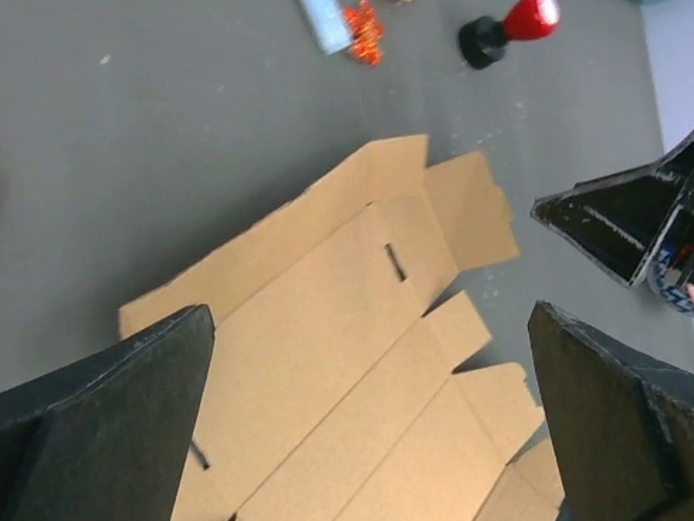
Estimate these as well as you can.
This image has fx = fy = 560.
[INFO] the spot at pixel [437, 27] depth from viewpoint: 0.45 metres
[INFO] the spot at pixel [629, 118] depth from viewpoint: 0.65 metres
[INFO] the spot at pixel [364, 463] depth from viewpoint: 0.35 metres
[INFO] the spot at pixel [29, 34] depth from viewpoint: 0.26 metres
[INFO] the spot at pixel [599, 449] depth from viewpoint: 0.10 metres
